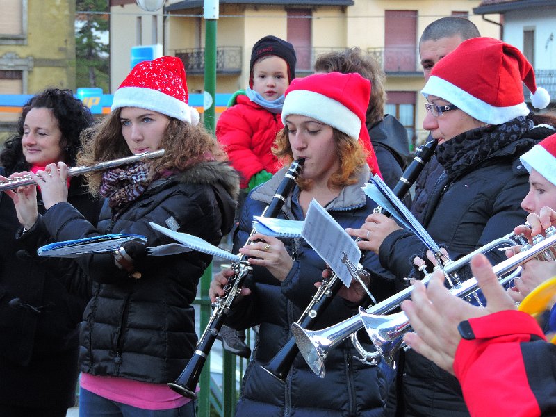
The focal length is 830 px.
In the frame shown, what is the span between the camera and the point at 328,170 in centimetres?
337

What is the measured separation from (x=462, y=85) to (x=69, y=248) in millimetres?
1539

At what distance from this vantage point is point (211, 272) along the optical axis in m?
4.97

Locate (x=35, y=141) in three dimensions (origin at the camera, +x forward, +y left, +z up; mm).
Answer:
(4160, 1223, 338)

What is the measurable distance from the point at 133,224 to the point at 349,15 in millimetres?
31444

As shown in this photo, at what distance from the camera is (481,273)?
162cm

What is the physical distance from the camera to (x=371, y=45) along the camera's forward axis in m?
33.6

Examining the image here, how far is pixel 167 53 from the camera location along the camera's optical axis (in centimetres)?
3538

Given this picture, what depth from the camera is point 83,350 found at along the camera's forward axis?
335 centimetres

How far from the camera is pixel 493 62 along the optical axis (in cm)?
297

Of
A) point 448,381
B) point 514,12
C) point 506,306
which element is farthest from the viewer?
point 514,12

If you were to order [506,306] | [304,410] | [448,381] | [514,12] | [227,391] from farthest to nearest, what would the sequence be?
[514,12]
[227,391]
[304,410]
[448,381]
[506,306]

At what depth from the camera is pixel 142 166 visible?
3537mm

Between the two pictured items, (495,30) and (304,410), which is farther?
(495,30)

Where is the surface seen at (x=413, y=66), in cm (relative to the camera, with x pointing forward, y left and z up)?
(3369, -554, 579)

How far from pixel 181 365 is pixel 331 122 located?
1151 millimetres

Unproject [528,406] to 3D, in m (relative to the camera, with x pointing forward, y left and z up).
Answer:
(1.58, -0.48, -0.38)

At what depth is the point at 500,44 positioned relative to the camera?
3000 millimetres

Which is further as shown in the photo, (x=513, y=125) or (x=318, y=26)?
(x=318, y=26)

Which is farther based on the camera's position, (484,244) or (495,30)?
(495,30)

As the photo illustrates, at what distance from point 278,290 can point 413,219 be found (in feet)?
3.18

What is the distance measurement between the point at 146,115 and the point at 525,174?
173 cm

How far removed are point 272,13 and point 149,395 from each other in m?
31.2
